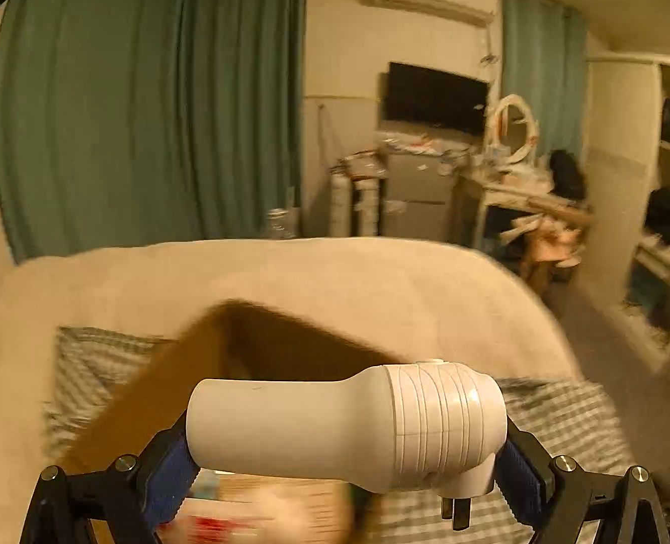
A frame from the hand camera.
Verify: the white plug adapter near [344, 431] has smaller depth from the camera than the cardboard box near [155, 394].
Yes

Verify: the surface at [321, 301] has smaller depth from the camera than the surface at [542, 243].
Yes

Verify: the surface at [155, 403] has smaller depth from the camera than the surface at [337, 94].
Yes

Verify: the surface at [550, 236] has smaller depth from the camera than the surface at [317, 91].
Yes

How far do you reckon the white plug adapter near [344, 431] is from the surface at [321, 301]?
16.2 inches

